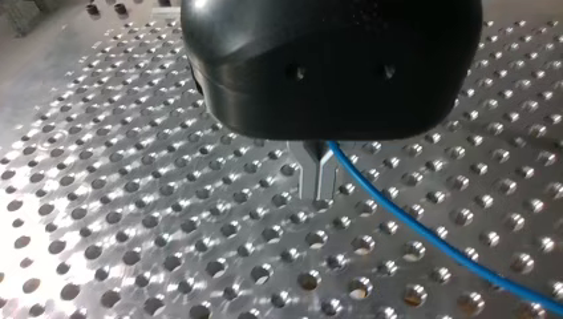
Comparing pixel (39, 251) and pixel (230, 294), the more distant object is pixel (39, 251).
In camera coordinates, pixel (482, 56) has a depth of 10 inches.
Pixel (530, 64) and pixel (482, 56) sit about 1 inch from each other.
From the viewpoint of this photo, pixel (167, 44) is 12 inches away.
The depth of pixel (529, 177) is 7 inches.
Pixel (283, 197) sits 8 inches from the camera.
